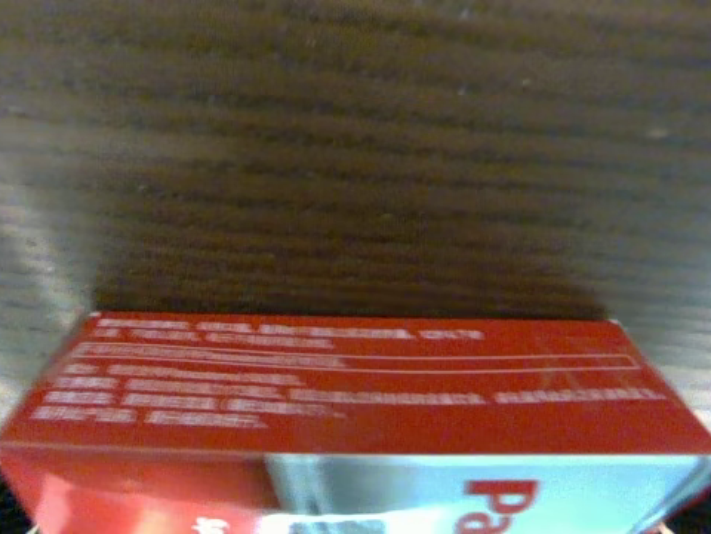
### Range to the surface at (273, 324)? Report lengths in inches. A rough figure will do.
3 in

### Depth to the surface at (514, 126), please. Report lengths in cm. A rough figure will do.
6 cm

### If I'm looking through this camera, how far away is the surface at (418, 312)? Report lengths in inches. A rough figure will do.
3 in

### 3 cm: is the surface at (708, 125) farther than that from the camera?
yep

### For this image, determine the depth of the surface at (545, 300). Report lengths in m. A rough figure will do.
0.08 m

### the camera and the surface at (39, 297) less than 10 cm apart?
yep

